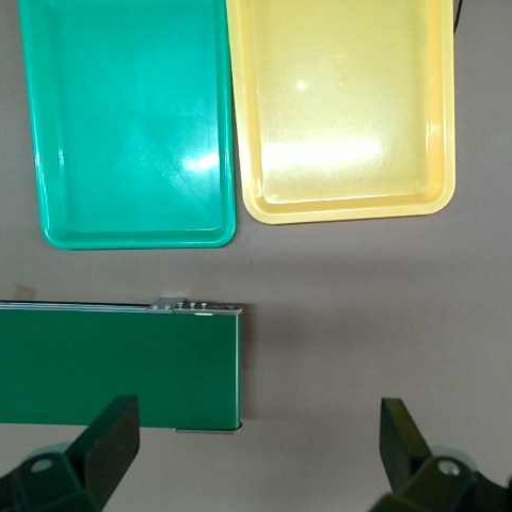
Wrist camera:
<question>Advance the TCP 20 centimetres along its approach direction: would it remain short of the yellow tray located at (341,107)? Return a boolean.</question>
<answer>true</answer>
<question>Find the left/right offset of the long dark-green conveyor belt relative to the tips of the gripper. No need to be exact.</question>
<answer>24 centimetres to the left</answer>
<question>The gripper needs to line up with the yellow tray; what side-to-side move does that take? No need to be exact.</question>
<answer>8 centimetres to the right</answer>
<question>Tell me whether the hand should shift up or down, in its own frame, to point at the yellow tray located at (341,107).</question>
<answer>up</answer>
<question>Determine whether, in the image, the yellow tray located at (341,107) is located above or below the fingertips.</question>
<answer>above</answer>
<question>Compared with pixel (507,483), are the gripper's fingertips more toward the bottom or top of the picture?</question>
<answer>top</answer>
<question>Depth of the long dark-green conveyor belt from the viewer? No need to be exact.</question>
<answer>50 centimetres</answer>
